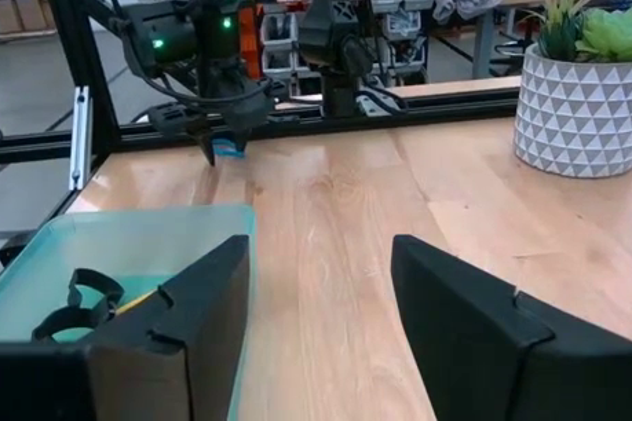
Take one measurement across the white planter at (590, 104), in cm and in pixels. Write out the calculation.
Real size ≈ 12.0 cm
Opposite edges: (585, 176), (594, 64)
Size in the image = √((594 - 585)² + (176 - 64)²) = 112 px
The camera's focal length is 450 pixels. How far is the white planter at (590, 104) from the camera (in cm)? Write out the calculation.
Depth = focal length × real size / size in the image = 450 × 12.0 / 112 = 48.2 cm
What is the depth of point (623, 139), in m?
0.453
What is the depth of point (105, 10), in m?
0.591
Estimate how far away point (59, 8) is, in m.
0.580
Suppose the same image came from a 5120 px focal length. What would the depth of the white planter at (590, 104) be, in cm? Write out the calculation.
Depth = focal length × real size / size in the image = 5120 × 12.0 / 112 = 548.6 cm
